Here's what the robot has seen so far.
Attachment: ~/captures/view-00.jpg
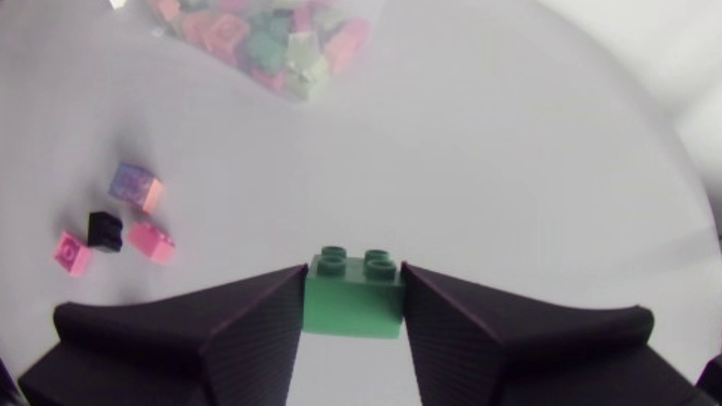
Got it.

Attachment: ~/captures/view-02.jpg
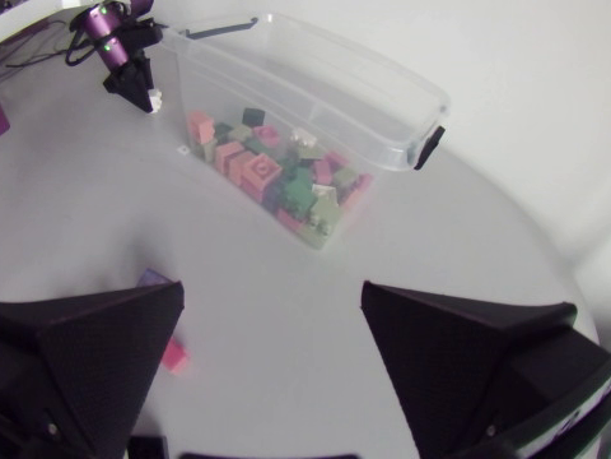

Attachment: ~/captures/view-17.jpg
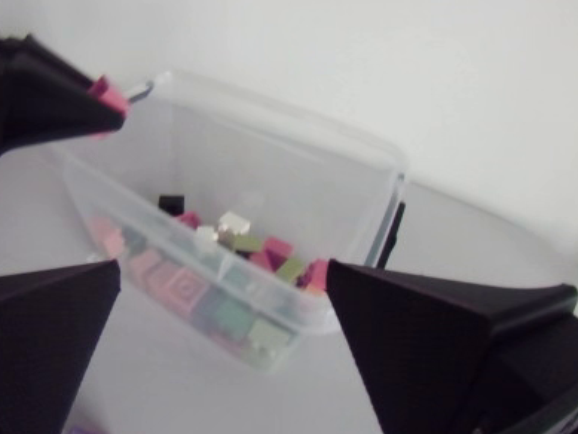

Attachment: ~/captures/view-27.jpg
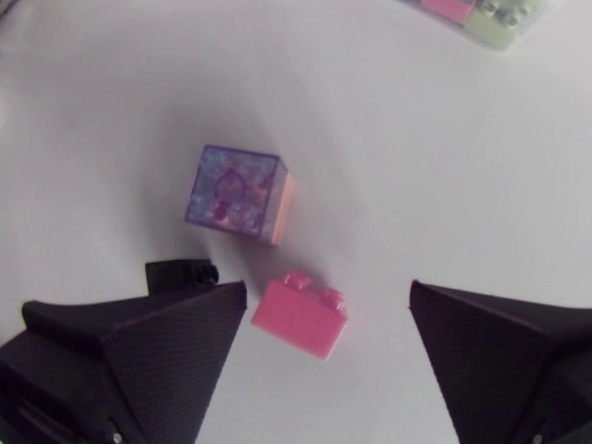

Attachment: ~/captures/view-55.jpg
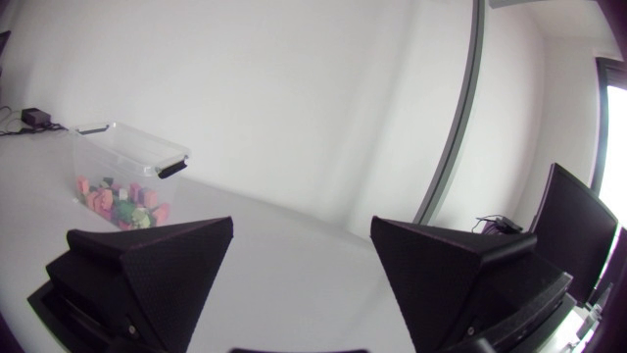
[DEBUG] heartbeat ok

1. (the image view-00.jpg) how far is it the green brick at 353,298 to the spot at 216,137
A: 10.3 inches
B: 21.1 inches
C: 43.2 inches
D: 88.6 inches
A: 10.3 inches
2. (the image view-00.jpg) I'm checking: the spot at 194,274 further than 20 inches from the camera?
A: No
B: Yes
A: No
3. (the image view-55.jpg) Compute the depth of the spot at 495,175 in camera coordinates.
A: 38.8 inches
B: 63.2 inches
A: 38.8 inches
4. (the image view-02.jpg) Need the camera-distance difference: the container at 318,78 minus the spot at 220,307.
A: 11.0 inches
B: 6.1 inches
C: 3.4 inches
C: 3.4 inches
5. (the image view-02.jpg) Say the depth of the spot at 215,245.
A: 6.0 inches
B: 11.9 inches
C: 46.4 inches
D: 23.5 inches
B: 11.9 inches
